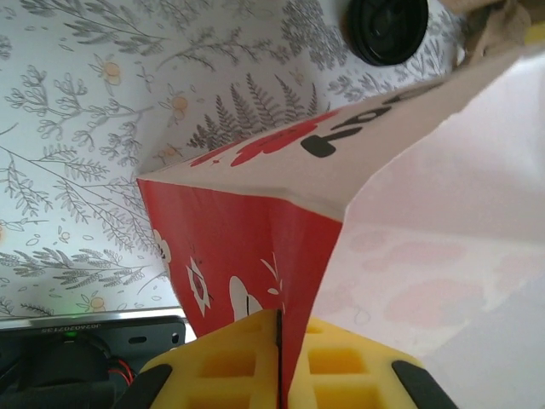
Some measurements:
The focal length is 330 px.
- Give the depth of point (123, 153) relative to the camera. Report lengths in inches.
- 11.2 in
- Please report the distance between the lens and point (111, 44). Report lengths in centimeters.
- 26.5 cm
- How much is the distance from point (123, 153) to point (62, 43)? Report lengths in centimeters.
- 9.2 cm
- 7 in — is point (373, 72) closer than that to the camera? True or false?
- false
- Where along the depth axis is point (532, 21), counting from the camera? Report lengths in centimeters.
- 42.1 cm
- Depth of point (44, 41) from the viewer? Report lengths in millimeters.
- 246 mm
